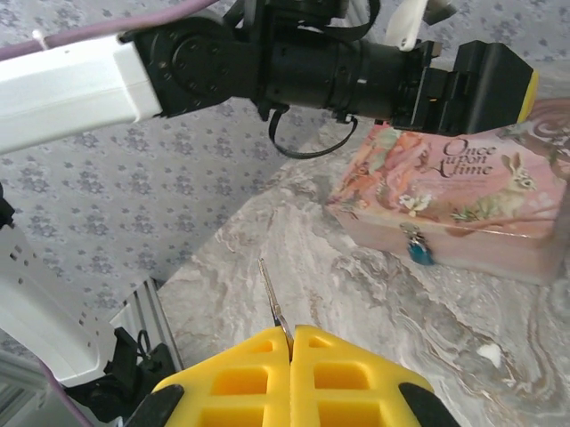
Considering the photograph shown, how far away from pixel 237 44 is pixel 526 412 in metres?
0.354

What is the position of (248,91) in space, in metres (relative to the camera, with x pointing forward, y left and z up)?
(0.220, 0.025, 0.077)

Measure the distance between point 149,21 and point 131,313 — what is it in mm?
636

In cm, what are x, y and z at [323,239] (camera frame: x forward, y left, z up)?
(53.7, -5.7, -4.1)

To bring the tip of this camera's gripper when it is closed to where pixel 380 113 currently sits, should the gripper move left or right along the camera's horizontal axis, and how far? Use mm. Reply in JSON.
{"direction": "right", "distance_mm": 66}

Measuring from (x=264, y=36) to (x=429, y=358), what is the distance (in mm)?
328

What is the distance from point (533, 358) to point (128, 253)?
0.675m

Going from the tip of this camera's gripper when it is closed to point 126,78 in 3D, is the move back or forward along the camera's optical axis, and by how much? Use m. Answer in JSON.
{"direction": "forward", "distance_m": 0.108}

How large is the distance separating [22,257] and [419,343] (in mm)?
406

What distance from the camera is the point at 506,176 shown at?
1.080 ft

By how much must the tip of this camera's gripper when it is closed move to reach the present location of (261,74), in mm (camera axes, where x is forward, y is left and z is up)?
(128, 17, 124)

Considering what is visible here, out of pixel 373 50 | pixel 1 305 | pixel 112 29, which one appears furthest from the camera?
pixel 1 305

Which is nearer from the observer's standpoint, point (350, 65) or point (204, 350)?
point (350, 65)

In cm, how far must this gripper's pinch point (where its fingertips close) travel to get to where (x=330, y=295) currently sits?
38.0

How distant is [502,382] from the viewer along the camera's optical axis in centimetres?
30.1

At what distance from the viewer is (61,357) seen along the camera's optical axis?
36.4cm

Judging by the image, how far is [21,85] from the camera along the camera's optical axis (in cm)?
19.8

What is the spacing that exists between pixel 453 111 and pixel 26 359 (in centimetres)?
79.9

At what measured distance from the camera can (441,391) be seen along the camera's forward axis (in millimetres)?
323

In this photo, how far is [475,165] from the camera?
14.11 inches

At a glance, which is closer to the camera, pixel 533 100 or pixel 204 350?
pixel 533 100

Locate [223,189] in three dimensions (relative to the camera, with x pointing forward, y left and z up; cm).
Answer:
(76.3, 13.9, 5.1)

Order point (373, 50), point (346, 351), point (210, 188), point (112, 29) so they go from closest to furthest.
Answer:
point (346, 351) < point (112, 29) < point (373, 50) < point (210, 188)

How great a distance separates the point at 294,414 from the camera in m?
0.056

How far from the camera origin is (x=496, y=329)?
0.330 meters

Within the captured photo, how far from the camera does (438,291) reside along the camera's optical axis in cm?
38.5
